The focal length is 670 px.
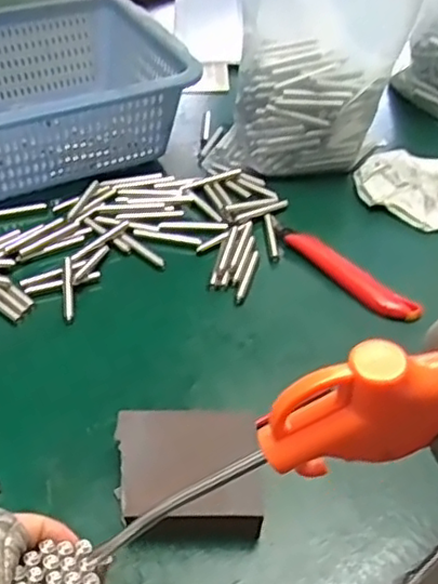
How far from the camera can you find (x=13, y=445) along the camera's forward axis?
0.41 m

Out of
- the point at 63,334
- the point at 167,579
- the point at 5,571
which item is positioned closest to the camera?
the point at 5,571

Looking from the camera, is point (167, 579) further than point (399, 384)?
Yes

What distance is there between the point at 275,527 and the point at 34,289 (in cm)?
26.0

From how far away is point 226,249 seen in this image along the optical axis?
552 mm

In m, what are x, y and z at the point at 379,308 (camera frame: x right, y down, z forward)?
(0.120, 0.013, 0.513)

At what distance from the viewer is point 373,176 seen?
0.63 meters

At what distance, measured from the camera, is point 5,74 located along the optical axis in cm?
74.0

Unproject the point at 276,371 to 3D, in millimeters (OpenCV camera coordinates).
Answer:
(40, 55, 467)

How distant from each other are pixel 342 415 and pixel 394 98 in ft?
2.13

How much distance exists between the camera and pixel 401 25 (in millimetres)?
580

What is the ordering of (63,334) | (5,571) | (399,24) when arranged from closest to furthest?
(5,571)
(63,334)
(399,24)

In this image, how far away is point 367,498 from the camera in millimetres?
391

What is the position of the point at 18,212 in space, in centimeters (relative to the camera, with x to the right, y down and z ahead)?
(-17.8, -7.0, 59.4)

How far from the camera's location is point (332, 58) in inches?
24.93

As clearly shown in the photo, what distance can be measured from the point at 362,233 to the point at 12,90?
42.2cm

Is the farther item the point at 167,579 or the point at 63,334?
the point at 63,334

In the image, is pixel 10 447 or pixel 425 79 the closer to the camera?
pixel 10 447

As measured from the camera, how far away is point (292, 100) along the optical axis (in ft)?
1.98

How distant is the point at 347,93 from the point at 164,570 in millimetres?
422

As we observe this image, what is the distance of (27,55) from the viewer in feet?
2.44

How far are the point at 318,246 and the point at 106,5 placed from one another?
0.39 metres

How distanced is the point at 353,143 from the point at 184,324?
0.27m
